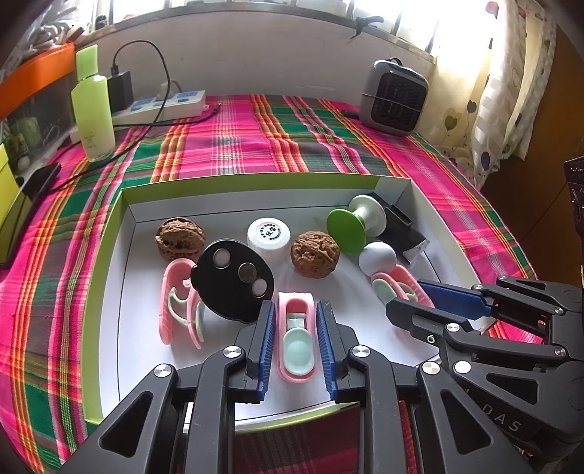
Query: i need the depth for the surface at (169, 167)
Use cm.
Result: Roughly 20.4 cm.
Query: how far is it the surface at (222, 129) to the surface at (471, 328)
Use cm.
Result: It's about 31.8 cm.
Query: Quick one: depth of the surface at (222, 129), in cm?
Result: 26.9 cm or so.
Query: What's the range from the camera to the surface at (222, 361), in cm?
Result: 7.0 cm from the camera.
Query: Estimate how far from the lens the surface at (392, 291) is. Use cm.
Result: The surface at (392, 291) sits about 13.2 cm away.
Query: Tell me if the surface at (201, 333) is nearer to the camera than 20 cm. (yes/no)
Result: yes
